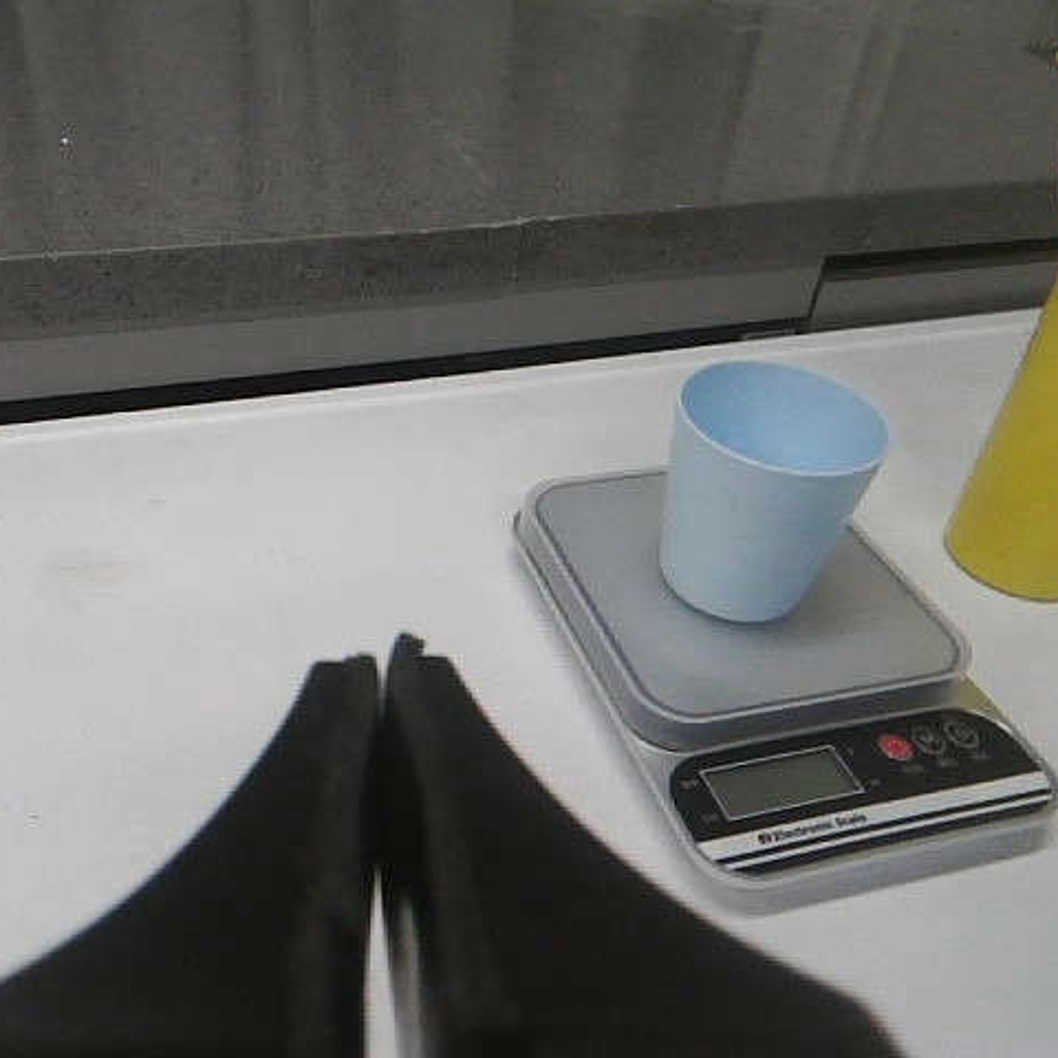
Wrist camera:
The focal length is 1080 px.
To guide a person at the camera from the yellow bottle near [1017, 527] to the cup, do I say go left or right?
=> left
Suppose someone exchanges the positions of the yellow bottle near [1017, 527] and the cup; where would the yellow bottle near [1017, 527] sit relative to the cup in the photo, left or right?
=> left
